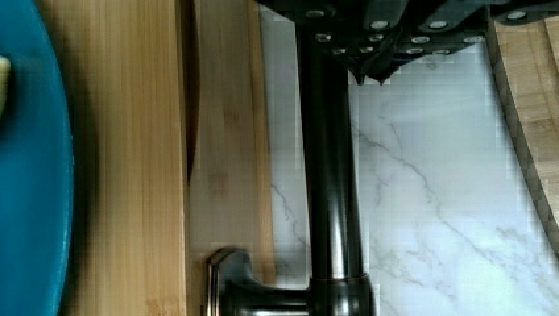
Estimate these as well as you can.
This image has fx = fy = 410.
[request] Pick the farther one: the point at (x=158, y=169) or the point at (x=480, y=186).
[reply] point at (x=480, y=186)
[request] Pick the farther one: the point at (x=140, y=249) or the point at (x=434, y=112).
[reply] point at (x=434, y=112)
[request] Pick the farther one: the point at (x=30, y=294) or the point at (x=389, y=140).
[reply] point at (x=389, y=140)
